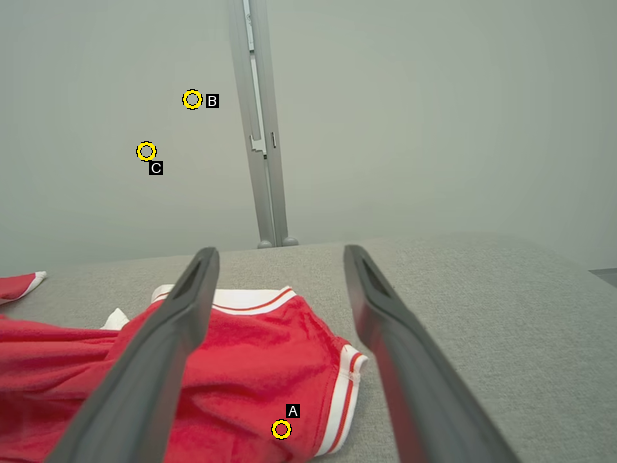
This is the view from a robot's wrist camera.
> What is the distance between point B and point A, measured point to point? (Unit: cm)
66.3 cm
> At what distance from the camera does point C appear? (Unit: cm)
69.6 cm
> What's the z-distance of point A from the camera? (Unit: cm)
19.8 cm
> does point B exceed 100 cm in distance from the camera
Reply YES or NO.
NO
